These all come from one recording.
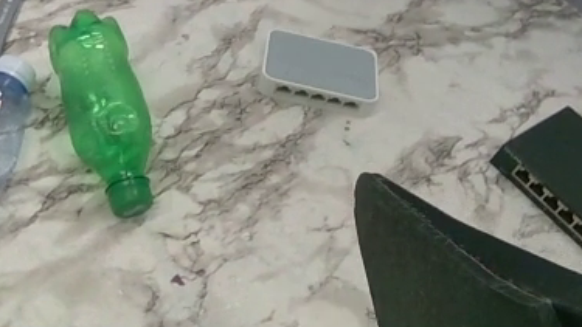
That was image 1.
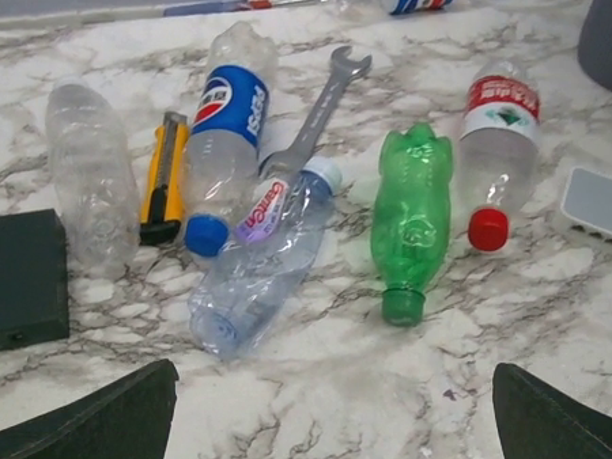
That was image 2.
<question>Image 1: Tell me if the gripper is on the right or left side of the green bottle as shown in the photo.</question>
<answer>right</answer>
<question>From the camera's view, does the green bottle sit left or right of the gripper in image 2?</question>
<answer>right</answer>
